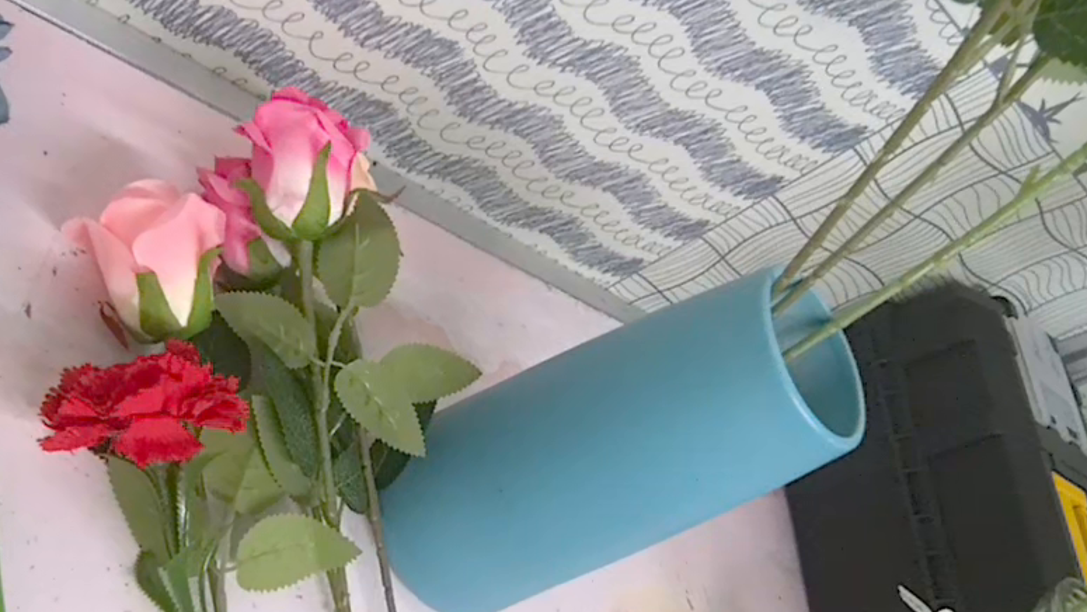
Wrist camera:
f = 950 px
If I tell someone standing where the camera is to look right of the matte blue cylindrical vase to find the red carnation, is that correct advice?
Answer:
no
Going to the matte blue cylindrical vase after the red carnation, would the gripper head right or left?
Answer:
right
